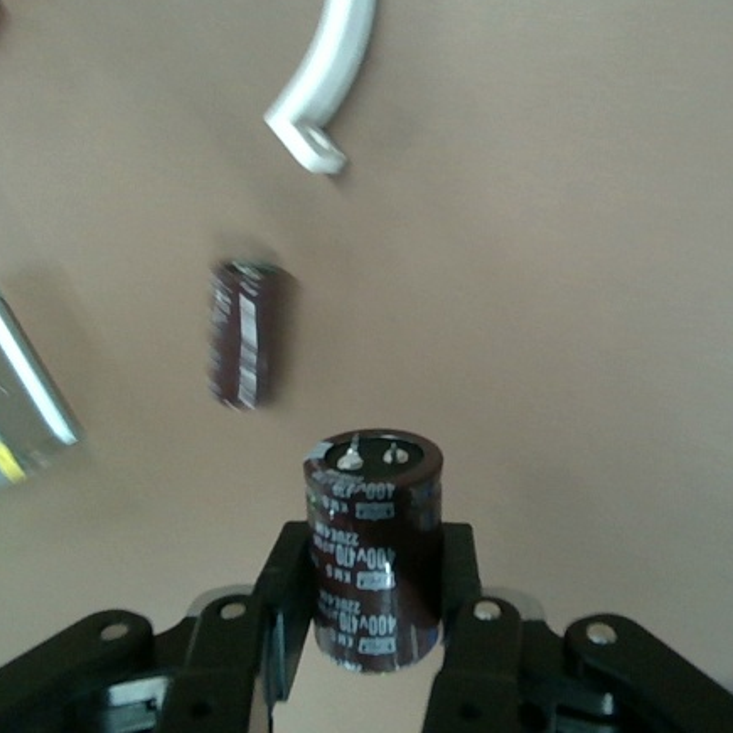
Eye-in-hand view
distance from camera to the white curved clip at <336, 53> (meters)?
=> 0.240 meters
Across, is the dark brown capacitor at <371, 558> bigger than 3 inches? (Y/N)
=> N
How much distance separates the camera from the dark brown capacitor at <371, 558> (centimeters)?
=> 13.0 centimeters
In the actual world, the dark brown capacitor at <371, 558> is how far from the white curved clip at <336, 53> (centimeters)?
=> 18.6 centimeters
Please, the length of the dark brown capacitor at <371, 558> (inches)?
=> 2.0 inches
